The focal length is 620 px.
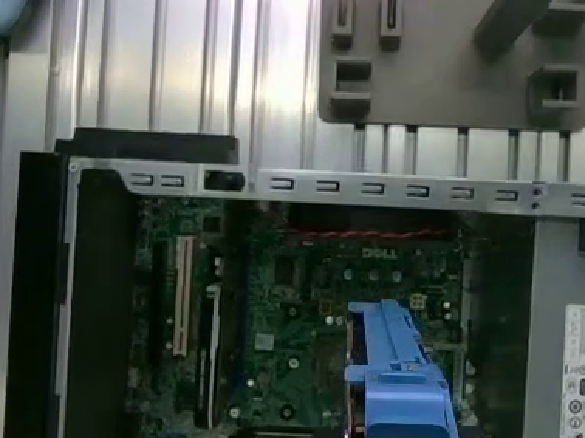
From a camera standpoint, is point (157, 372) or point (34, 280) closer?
point (34, 280)

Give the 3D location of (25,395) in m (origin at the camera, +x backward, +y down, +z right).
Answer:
(-0.311, 0.086, -0.129)

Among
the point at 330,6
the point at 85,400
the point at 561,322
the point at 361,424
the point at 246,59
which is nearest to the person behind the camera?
the point at 361,424

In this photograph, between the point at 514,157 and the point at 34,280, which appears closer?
the point at 34,280

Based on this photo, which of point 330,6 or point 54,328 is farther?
point 330,6

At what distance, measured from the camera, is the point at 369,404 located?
5.25 inches

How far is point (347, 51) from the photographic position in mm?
467

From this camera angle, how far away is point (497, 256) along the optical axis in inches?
15.10

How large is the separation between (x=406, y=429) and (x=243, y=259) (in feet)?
1.07

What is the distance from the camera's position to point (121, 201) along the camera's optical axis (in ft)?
1.36

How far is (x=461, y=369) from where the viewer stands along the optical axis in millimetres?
422

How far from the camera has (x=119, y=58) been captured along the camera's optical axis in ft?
1.61

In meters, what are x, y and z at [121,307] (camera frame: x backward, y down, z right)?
(-0.432, 0.060, -0.115)

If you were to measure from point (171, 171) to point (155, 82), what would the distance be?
0.676ft

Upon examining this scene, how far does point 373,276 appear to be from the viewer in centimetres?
44.5

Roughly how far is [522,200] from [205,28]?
298 mm

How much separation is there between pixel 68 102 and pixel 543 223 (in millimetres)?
368

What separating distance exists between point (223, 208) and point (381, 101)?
0.14 m

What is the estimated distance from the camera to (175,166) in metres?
0.31

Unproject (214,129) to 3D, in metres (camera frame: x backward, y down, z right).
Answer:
(-0.484, -0.069, -0.059)

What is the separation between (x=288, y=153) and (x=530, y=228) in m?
0.22

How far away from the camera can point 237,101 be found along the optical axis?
48.3 cm

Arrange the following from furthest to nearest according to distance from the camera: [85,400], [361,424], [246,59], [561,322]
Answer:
[246,59] > [85,400] > [561,322] > [361,424]
